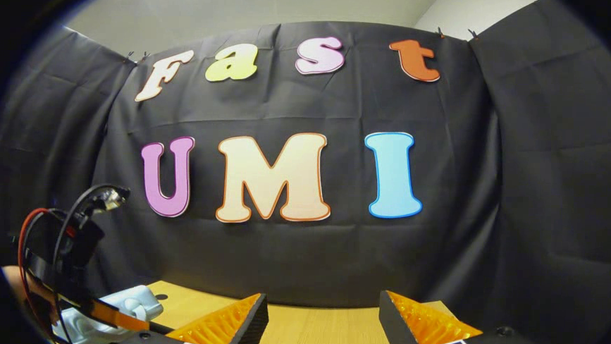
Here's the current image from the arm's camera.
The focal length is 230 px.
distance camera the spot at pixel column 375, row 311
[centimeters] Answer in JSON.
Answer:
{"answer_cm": 57.4}
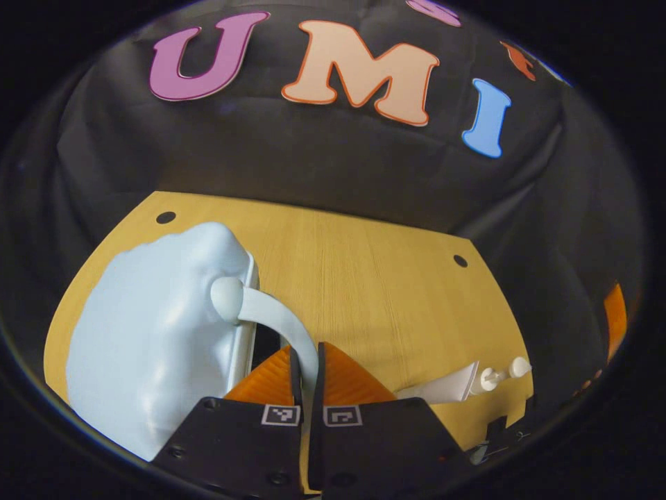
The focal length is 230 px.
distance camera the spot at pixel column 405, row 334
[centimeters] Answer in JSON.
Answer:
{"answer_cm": 37.9}
